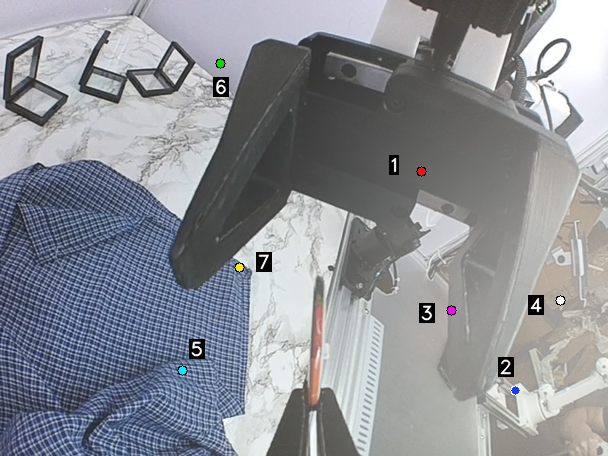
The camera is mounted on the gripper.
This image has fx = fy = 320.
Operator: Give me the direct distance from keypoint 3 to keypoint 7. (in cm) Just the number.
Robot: 33.4
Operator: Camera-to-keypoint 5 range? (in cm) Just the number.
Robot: 25.3
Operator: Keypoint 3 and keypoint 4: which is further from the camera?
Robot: keypoint 4
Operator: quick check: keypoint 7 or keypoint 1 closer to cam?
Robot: keypoint 1
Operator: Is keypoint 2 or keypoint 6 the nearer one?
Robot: keypoint 6
